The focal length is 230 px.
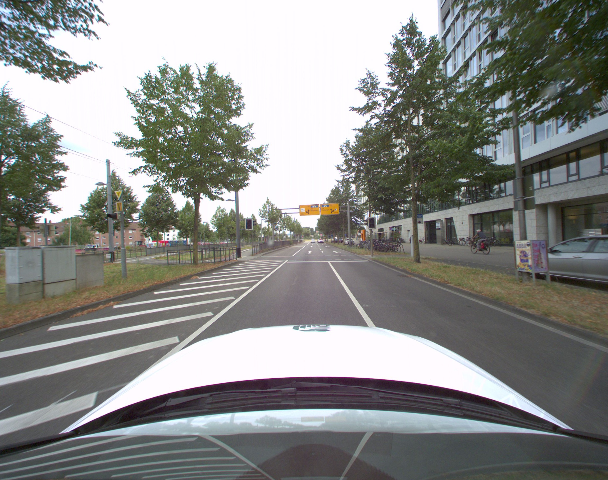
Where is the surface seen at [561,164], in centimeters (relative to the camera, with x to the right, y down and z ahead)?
(2092, -606, 1881)

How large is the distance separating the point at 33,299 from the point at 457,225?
35206 millimetres

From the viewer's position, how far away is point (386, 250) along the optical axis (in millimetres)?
21837

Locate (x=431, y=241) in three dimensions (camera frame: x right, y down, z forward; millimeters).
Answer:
(19885, 516, 36710)

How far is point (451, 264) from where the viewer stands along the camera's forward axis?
35.1 ft

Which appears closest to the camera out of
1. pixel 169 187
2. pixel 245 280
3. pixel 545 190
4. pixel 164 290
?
pixel 164 290

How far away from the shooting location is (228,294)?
650cm

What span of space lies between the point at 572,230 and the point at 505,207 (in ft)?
15.9

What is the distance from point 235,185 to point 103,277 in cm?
605

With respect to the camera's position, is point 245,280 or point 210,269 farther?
point 210,269

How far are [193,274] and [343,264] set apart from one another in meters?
8.19

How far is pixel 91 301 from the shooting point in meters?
5.35

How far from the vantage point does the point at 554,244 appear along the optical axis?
6.99 metres

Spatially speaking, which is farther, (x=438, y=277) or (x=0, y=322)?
(x=438, y=277)

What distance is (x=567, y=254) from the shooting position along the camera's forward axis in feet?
21.2

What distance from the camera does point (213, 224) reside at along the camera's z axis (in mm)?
41698

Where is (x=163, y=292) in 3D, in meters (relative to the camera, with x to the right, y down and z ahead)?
(-4.33, 1.59, 6.79)

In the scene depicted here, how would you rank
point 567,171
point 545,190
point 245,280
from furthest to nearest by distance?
1. point 545,190
2. point 567,171
3. point 245,280

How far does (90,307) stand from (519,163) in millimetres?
11736

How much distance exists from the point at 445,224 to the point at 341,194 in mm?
17188

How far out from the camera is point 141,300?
5.91 meters

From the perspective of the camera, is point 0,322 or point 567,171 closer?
point 0,322

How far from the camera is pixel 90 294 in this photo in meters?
6.06
